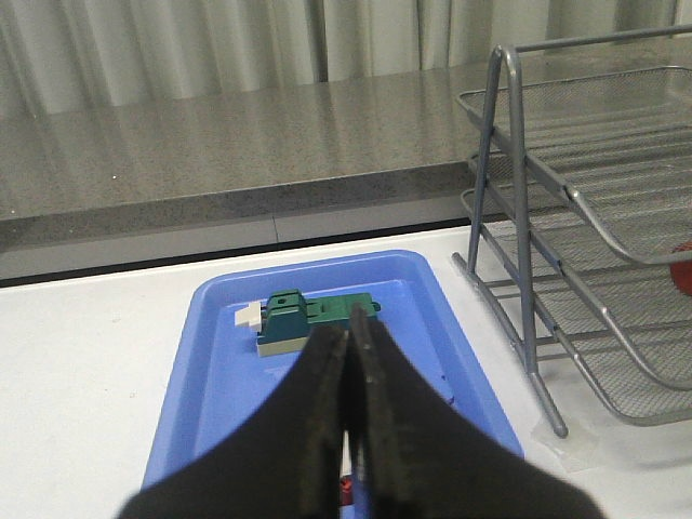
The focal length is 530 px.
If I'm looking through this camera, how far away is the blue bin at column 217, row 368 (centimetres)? ~51.5 centimetres.
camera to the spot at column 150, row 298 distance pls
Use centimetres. ~64.6 centimetres.
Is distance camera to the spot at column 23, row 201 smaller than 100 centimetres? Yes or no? Yes.
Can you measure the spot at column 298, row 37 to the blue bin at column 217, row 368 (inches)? ~35.1 inches.
